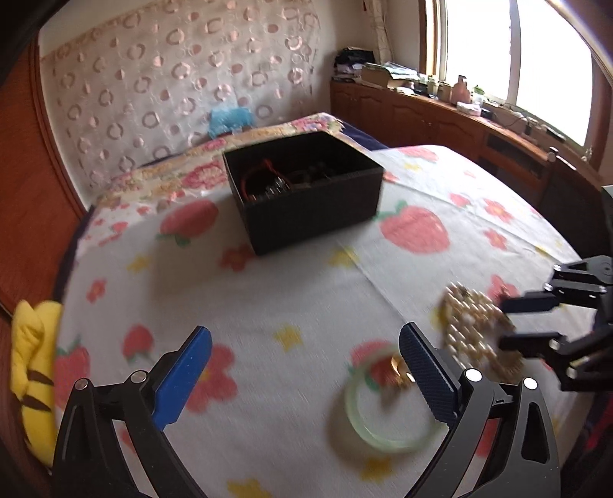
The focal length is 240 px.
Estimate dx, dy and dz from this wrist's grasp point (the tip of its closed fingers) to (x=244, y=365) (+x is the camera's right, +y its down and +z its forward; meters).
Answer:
(-0.040, 0.034, 0.009)

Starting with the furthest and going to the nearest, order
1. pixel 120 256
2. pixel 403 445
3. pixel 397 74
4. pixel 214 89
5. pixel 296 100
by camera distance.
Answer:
pixel 296 100 → pixel 214 89 → pixel 397 74 → pixel 120 256 → pixel 403 445

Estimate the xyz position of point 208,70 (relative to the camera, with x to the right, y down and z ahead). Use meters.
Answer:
(-0.762, -1.487, 1.272)

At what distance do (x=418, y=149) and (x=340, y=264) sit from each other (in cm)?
32.0

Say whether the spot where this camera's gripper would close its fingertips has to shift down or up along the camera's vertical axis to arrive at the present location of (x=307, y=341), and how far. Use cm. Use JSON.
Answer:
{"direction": "down", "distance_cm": 1.9}

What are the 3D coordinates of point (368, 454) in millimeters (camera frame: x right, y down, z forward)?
(36, 111, 97)

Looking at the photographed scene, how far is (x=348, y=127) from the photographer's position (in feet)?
3.916

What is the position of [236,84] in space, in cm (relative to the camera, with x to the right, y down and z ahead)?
(-57.1, -144.1, 146.5)

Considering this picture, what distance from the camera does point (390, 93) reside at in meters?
1.273

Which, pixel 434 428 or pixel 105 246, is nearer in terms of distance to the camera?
pixel 434 428

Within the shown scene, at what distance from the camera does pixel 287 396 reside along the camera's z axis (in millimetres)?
125

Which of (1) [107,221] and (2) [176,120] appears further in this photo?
(2) [176,120]

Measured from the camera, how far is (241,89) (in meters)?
1.518

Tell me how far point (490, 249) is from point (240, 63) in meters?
2.071

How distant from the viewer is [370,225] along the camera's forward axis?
0.223 metres

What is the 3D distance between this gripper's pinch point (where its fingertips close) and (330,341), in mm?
31

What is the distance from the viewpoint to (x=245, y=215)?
16.6 cm

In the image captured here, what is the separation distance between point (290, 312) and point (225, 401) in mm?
78

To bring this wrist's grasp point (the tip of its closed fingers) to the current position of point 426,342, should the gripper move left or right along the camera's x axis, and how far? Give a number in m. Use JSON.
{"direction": "right", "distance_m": 0.051}

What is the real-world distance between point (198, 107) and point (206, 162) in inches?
37.57

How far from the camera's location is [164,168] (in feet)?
3.313

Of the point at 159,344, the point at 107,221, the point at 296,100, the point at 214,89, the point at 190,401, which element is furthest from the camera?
the point at 296,100

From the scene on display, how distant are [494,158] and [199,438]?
1451mm

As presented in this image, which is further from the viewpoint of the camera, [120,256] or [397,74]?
[397,74]

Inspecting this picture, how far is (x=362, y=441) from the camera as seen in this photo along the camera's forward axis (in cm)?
10.4

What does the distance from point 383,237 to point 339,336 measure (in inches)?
4.24

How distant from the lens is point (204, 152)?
3.537ft
